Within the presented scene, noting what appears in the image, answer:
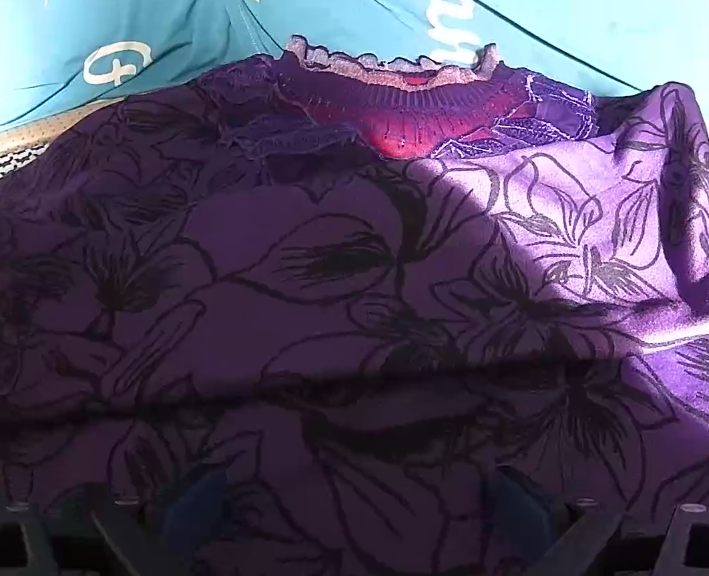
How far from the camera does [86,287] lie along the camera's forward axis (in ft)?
0.683

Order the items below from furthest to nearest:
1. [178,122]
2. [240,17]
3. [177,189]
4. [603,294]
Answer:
[240,17], [178,122], [177,189], [603,294]

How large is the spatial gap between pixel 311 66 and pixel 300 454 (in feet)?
0.939

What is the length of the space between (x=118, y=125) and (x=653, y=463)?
1.158 ft

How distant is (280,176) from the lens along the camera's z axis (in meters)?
0.260

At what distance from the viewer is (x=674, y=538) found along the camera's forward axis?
6.5cm

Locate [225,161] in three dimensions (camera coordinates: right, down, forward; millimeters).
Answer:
(-71, -72, 266)

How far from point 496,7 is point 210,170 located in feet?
0.808

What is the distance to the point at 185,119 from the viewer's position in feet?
1.016

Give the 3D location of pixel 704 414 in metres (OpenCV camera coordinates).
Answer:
(0.140, 0.045, 0.158)

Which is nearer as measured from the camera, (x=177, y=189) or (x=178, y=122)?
(x=177, y=189)

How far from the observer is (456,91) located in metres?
0.317

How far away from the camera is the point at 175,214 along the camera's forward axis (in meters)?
0.233

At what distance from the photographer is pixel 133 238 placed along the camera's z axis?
0.760 feet

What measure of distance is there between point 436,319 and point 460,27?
0.879ft

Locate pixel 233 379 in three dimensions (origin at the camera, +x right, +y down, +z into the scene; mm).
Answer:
(-42, 31, 168)

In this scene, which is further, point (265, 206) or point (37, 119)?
point (37, 119)

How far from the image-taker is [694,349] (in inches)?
7.07

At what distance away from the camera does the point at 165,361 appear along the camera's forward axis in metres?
0.174

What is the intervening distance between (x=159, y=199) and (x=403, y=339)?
158 mm

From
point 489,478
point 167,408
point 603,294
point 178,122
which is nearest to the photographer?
point 489,478

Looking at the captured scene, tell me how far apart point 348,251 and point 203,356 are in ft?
0.249
